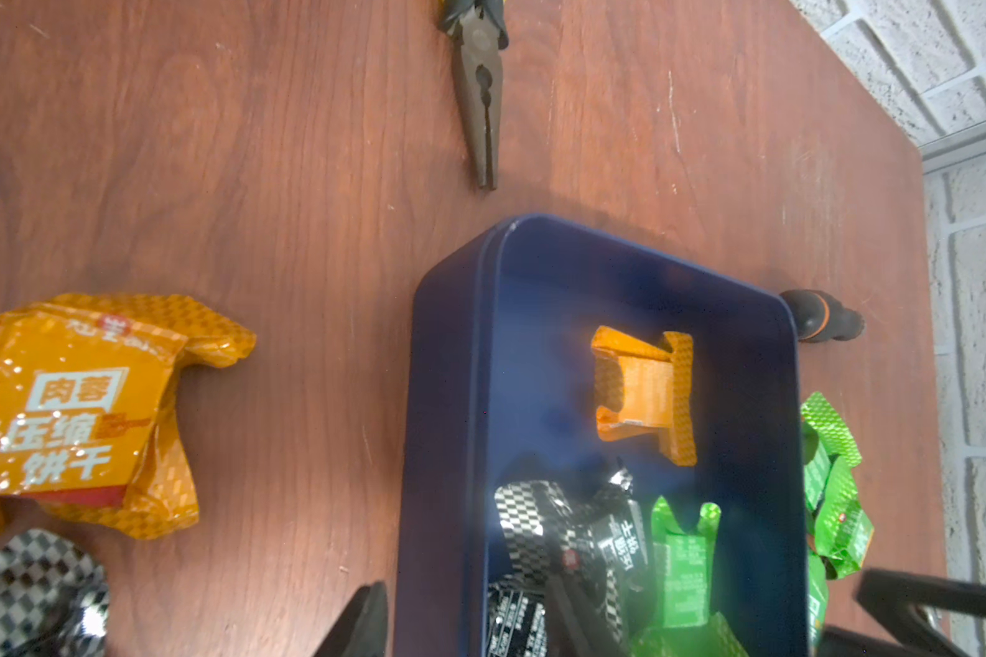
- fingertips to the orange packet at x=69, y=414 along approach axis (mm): 21
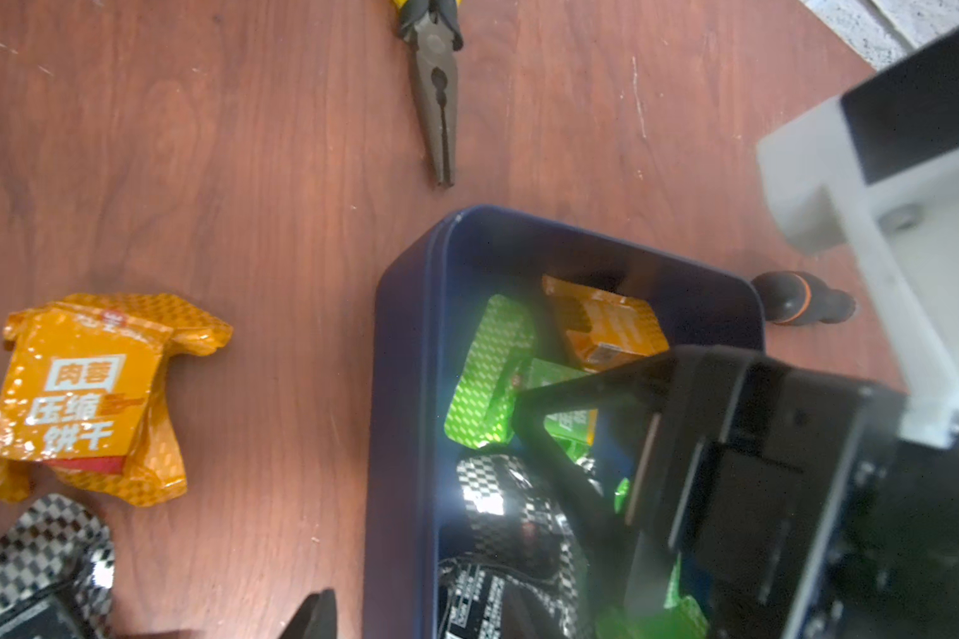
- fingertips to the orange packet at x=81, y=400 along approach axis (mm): 41
